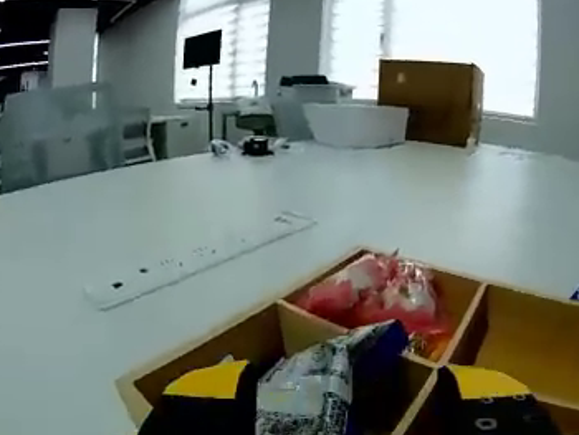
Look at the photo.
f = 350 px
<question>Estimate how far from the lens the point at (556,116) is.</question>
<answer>Approximately 169 cm</answer>
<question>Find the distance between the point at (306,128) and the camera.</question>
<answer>Approximately 134 cm</answer>
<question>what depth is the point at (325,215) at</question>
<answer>Approximately 48 cm</answer>
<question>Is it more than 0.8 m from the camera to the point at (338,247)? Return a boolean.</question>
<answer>False</answer>
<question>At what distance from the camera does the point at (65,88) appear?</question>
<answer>Approximately 93 cm</answer>
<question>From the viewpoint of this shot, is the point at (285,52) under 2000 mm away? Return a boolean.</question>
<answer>False</answer>
